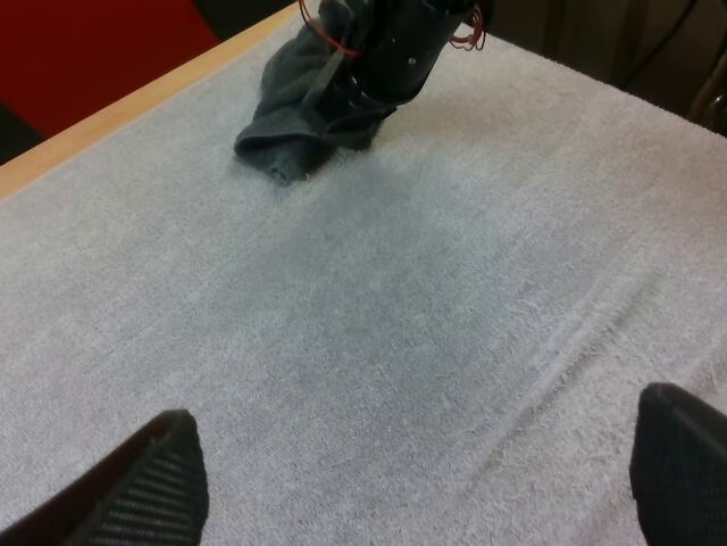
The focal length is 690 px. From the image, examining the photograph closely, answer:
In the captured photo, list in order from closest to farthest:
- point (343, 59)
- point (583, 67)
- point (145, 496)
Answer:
point (145, 496)
point (343, 59)
point (583, 67)

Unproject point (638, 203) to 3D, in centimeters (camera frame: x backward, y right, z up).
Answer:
(-56.1, 21.0, 6.6)

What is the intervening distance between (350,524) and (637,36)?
1.226 metres

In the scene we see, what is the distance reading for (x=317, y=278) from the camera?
0.516 meters

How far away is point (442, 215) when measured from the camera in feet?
1.825

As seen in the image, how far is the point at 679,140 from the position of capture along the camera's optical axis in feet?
2.006

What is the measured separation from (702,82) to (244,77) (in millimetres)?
905

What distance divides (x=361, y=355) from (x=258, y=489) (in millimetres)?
111

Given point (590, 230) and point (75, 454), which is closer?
point (75, 454)

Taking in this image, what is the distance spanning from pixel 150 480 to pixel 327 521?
0.333 metres

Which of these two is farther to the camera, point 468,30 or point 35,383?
point 468,30

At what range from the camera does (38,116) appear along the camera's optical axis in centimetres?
92.0

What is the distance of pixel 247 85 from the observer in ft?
2.205

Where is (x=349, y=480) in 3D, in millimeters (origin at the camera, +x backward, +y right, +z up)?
(-413, -17, -116)

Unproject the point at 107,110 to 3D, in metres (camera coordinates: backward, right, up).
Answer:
(-0.647, -0.251, 0.162)

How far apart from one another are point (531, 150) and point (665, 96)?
2.829ft

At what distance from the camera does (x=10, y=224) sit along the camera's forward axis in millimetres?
557

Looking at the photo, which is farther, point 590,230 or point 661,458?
point 590,230

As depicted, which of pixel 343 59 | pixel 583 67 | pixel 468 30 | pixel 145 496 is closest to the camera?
pixel 145 496

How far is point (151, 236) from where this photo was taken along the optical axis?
54.7 centimetres

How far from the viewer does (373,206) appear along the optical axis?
56.5 cm

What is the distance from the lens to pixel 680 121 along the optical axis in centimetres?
62.9

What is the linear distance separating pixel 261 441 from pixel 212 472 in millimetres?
34
